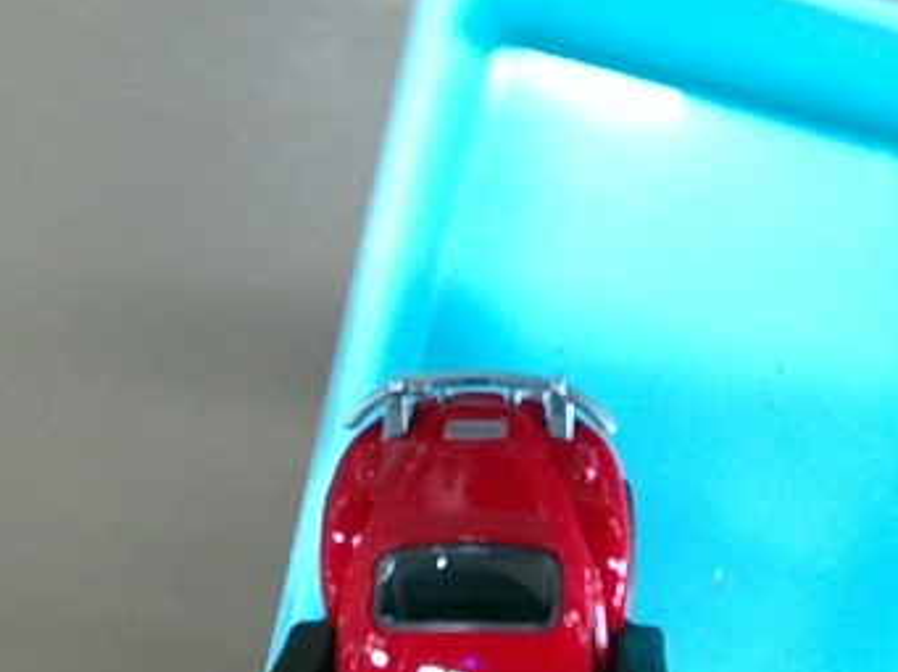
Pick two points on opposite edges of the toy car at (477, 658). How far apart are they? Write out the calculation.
True size ≈ 3.6 cm
Edge pixels: (338, 658), (607, 658)
Size in pixels = 607 - 338 = 269 px
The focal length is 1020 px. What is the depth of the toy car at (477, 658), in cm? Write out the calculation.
Distance = focal length * true size / size in pixels = 1020 * 3.6 / 269 = 13.7 cm
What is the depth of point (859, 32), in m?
0.213
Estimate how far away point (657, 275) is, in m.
0.307
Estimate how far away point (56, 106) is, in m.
0.297
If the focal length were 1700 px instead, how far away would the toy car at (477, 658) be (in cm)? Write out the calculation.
Distance = focal length * true size / size in pixels = 1700 * 3.6 / 269 = 22.8 cm
